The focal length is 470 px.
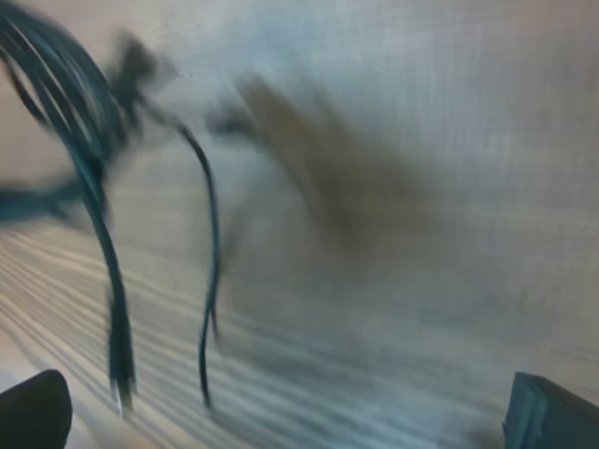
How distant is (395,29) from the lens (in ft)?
0.593

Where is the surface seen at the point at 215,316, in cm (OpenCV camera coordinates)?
(-4.5, 4.9, 24.7)

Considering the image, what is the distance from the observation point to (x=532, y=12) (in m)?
0.149

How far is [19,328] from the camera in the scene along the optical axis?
0.427m

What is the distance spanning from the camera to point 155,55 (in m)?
0.287

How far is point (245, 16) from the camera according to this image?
236 millimetres

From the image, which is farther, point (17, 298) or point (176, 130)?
point (17, 298)

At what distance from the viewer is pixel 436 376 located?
0.168m

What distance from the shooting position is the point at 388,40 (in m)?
0.183

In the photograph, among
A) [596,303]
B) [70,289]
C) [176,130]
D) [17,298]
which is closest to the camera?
[596,303]

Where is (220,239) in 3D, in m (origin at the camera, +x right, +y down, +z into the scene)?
(-0.041, 0.008, 0.245)

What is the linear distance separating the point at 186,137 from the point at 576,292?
0.207 metres

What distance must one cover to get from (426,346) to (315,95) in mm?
115

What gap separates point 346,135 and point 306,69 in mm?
39

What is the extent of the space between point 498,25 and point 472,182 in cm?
5.3

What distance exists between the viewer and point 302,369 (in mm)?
208

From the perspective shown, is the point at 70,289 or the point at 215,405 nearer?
the point at 215,405

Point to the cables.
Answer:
(57, 127)
